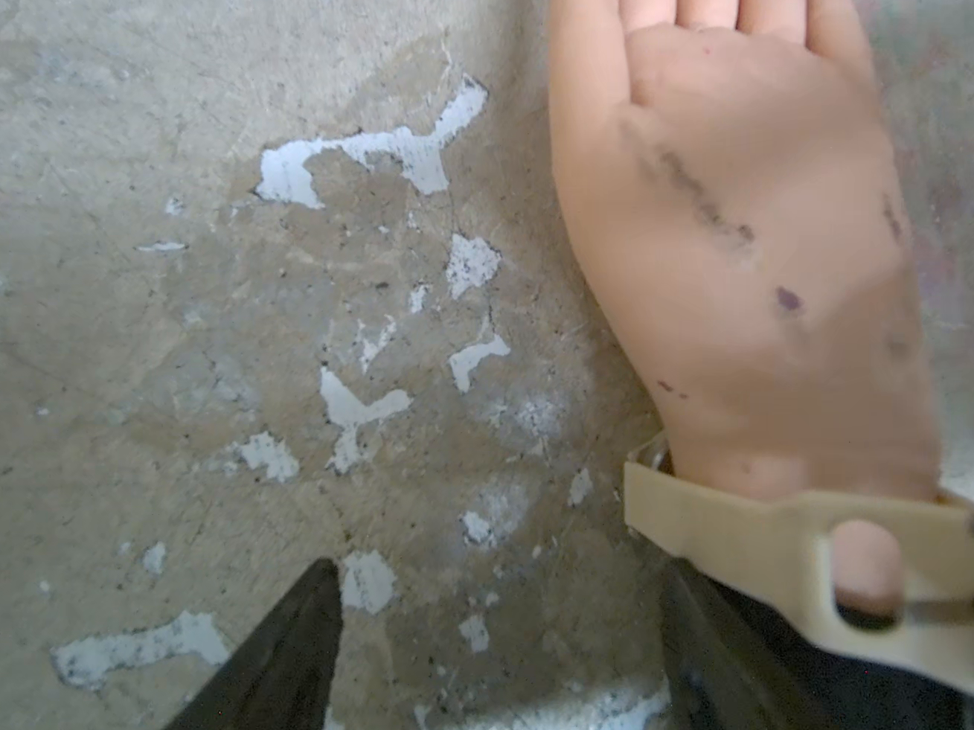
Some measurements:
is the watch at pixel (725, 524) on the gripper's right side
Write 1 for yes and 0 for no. 1
